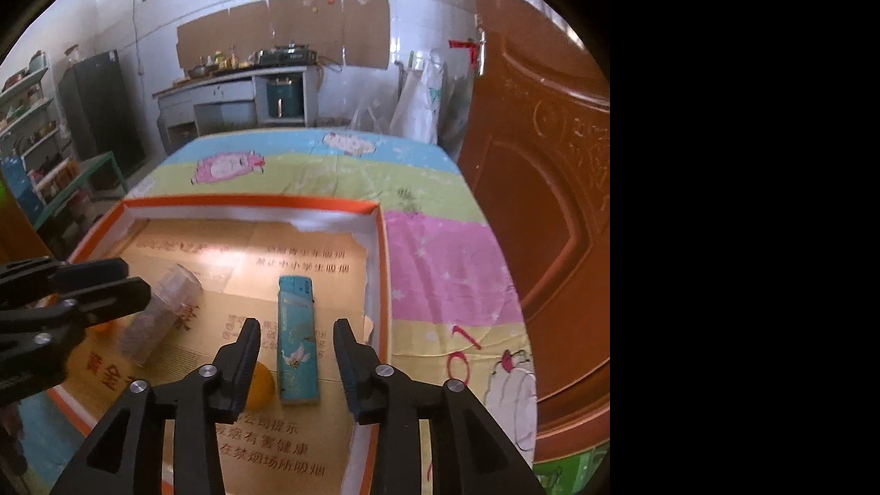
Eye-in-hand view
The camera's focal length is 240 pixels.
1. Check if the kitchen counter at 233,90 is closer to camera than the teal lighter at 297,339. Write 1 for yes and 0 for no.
0
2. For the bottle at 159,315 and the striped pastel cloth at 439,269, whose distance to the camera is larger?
striped pastel cloth
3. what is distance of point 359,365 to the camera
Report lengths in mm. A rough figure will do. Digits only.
79
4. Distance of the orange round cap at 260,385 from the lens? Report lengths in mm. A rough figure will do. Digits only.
111
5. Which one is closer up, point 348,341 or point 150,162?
point 348,341
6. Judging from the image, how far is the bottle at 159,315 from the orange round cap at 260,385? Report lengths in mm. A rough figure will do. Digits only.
83
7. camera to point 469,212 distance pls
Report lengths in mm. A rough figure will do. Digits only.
241
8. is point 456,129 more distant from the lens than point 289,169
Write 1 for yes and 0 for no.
1
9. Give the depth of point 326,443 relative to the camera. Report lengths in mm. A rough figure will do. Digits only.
98
